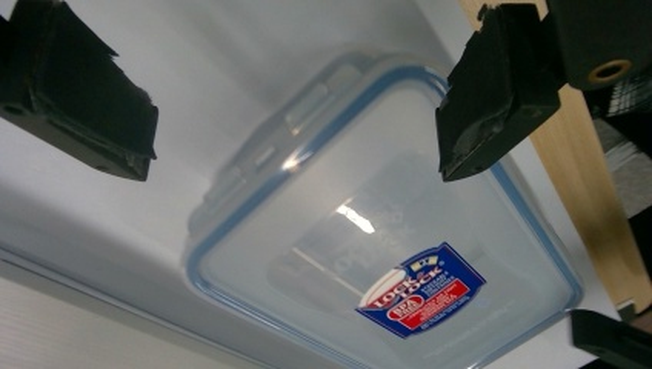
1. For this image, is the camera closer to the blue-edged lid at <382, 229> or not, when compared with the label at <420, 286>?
Yes
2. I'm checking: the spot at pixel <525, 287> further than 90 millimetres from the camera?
Yes
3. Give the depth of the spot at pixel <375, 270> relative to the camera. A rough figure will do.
Depth: 140 millimetres.
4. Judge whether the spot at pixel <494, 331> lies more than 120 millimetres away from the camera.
Yes
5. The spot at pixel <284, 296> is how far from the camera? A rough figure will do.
Around 139 millimetres.
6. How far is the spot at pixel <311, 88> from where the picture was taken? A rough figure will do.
167 millimetres or so.
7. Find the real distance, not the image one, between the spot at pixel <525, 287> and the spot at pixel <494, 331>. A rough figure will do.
~32 millimetres
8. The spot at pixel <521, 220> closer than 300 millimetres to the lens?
Yes
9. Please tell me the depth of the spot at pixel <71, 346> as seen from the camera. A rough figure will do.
Maybe 203 millimetres.
